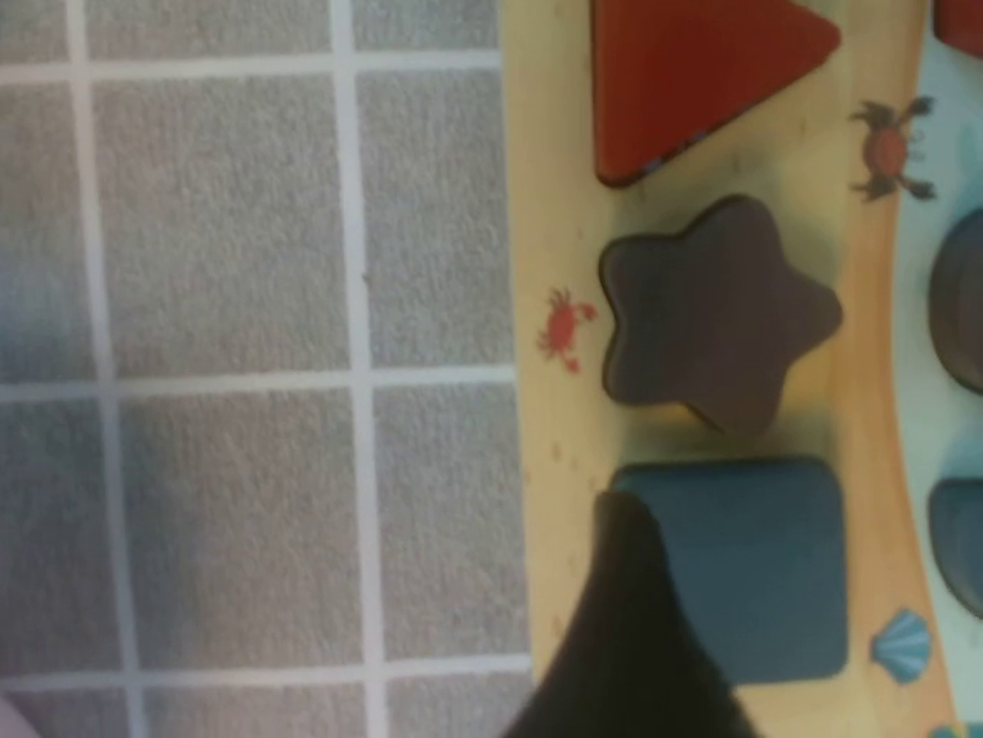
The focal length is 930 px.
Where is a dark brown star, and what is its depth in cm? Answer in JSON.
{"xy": [716, 314], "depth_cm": 13.9}
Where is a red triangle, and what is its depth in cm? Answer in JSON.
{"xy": [701, 68], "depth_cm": 13.7}
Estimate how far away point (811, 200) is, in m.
0.14
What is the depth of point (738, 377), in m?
0.14
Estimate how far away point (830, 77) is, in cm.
14.0
